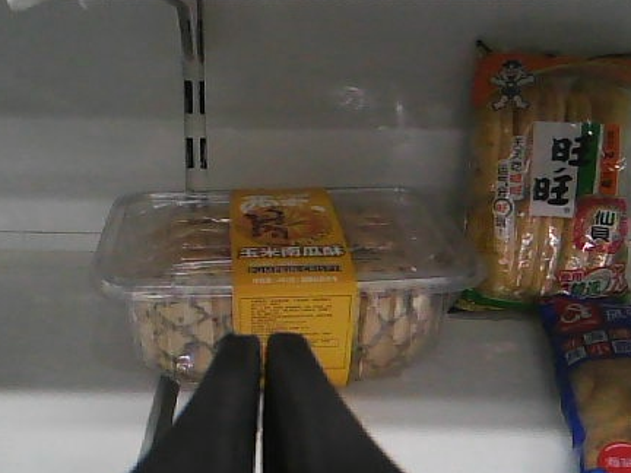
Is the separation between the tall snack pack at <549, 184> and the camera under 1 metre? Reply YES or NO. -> YES.
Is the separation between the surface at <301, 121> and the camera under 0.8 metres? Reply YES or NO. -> YES.
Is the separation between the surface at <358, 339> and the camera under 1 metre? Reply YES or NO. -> YES.
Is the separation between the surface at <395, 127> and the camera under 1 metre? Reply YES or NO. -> YES.
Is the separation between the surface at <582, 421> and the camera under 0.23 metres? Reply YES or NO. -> NO.
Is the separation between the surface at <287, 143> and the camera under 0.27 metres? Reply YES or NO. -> NO.
